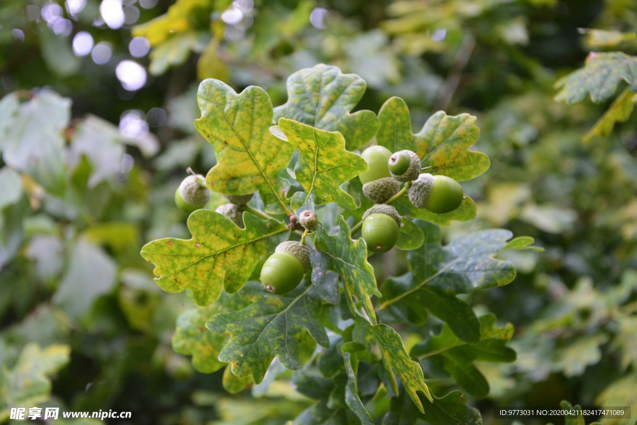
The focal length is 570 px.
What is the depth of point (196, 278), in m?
0.258
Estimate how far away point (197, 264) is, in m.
0.257
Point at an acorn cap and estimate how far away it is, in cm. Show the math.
Position in the image: (383, 211)
Edges: (366, 211), (402, 217)
Apparent span = sqrt((402 - 366)^2 + (217 - 211)^2) = 36 px
Physical span ≈ 1.6 cm
Distance = focal length * physical span / apparent span = 570 * 1.6 / 36 = 25.3 cm
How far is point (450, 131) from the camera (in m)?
0.275
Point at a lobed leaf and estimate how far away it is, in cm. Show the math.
Position in the image: (213, 254)
Edges: (154, 272), (288, 230)
Apparent span = sqrt((288 - 154)^2 + (272 - 230)^2) = 140 px
Physical span ≈ 6.3 cm
Distance = focal length * physical span / apparent span = 570 * 6.3 / 140 = 25.6 cm
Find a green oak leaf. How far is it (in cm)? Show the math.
Position in the image: (456, 263)
Edges: (384, 297), (529, 241)
Apparent span = sqrt((529 - 384)^2 + (297 - 241)^2) = 155 px
Physical span ≈ 7.9 cm
Distance = focal length * physical span / apparent span = 570 * 7.9 / 155 = 29.1 cm
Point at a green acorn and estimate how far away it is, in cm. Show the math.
Position in the image: (435, 193)
Edges: (407, 190), (463, 197)
Apparent span = sqrt((463 - 407)^2 + (197 - 190)^2) = 56 px
Physical span ≈ 2.5 cm
Distance = focal length * physical span / apparent span = 570 * 2.5 / 56 = 25.4 cm
